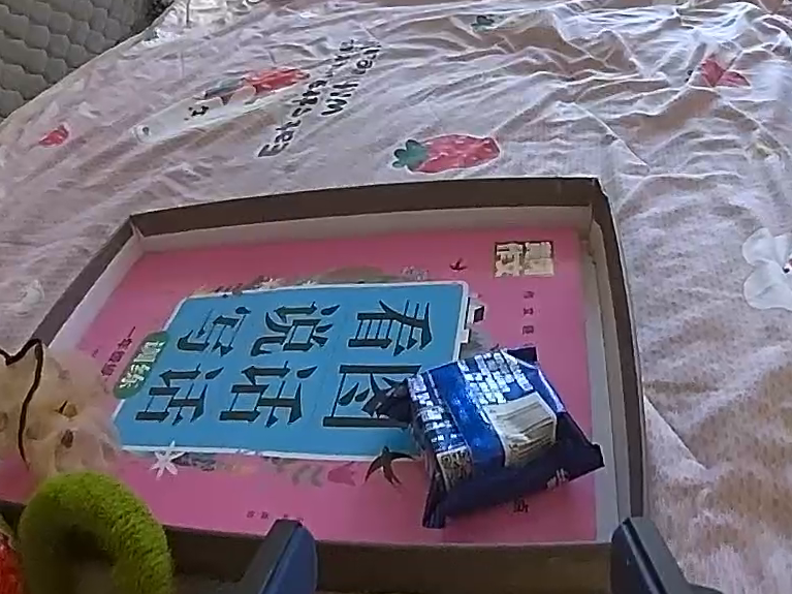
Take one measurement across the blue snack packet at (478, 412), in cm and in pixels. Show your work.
True size ~ 5.6 cm
Opposite edges: (460, 361), (511, 500)
Size in the image = sqrt((511 - 460)**2 + (500 - 361)**2) = 148 px
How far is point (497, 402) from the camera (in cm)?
22.6
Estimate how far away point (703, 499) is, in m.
0.22
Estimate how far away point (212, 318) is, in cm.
32.6
